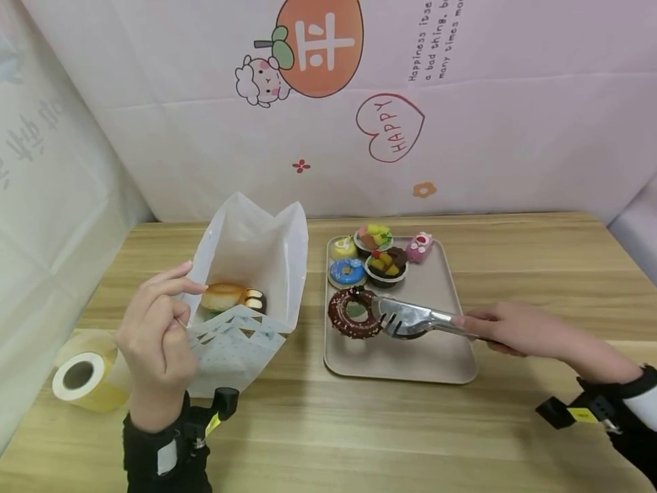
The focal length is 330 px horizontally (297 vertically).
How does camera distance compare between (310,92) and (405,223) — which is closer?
(310,92)

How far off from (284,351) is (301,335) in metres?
0.040

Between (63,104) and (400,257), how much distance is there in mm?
642

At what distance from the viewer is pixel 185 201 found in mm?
714

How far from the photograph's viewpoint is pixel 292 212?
1.461 feet

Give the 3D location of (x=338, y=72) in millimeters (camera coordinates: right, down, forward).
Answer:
(14, -295, 503)

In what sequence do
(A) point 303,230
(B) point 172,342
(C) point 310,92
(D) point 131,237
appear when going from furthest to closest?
(D) point 131,237 → (C) point 310,92 → (A) point 303,230 → (B) point 172,342

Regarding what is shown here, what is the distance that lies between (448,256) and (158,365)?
0.582 metres

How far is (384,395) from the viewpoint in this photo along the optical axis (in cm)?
49.0

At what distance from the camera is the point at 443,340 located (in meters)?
0.536

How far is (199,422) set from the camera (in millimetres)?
294

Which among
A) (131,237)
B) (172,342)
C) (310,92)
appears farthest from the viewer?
(131,237)

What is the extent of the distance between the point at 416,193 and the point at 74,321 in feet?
2.393

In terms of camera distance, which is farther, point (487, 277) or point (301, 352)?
point (487, 277)

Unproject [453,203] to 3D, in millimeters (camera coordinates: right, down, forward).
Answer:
(259, -102, 734)

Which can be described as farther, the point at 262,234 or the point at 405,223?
the point at 405,223

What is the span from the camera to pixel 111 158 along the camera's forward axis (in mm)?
621

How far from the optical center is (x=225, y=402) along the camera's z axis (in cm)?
33.1

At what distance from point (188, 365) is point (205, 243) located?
0.137 meters

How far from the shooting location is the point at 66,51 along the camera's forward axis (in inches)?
17.83

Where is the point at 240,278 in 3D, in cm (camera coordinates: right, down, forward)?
(-15.5, 6.4, 56.0)

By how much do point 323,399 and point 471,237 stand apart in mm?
468

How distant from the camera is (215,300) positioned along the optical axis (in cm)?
50.1
